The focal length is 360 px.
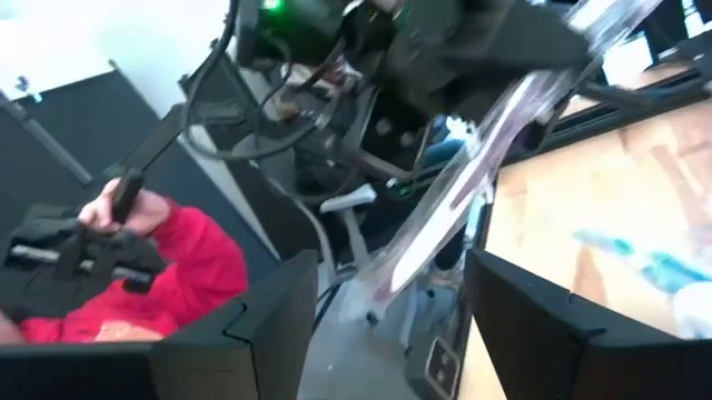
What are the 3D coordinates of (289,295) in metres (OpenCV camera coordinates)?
(-0.015, 0.020, 0.076)

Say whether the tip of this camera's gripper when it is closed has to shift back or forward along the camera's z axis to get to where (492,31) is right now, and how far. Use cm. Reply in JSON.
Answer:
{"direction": "forward", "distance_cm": 3.8}

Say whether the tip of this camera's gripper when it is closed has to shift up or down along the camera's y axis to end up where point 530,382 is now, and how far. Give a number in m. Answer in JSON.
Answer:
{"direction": "down", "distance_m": 0.019}

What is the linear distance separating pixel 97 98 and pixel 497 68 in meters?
2.079

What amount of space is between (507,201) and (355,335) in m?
1.512

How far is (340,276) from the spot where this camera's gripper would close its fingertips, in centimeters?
137.7

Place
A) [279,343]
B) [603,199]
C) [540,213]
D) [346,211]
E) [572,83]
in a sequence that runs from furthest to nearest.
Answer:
1. [346,211]
2. [540,213]
3. [603,199]
4. [572,83]
5. [279,343]

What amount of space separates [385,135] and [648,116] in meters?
0.519

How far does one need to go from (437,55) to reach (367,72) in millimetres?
43

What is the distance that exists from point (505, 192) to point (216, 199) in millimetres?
1874

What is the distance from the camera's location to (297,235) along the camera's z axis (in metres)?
2.907

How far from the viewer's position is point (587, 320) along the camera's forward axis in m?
0.063

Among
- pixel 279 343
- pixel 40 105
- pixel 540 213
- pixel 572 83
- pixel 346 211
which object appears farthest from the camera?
pixel 40 105

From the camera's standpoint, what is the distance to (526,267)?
425 millimetres

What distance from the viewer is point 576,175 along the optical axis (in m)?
0.511

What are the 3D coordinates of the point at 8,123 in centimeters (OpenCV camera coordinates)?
(-139.0, -29.8, 139.6)

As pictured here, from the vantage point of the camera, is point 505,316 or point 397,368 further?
point 397,368

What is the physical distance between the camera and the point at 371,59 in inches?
7.29

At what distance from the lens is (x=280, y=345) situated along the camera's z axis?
0.071 meters

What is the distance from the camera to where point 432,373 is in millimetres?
320

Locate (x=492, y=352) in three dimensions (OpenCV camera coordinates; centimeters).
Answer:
(3.2, 3.8, 8.9)

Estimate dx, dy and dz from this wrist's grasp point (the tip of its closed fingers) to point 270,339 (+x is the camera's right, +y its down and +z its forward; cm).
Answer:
(-2.7, 0.7, -4.3)

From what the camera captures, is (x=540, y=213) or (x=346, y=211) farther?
(x=346, y=211)

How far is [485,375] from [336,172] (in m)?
0.904

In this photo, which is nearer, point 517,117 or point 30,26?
point 517,117

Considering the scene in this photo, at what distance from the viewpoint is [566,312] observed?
0.065 m

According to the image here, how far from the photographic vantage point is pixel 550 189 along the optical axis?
520 millimetres
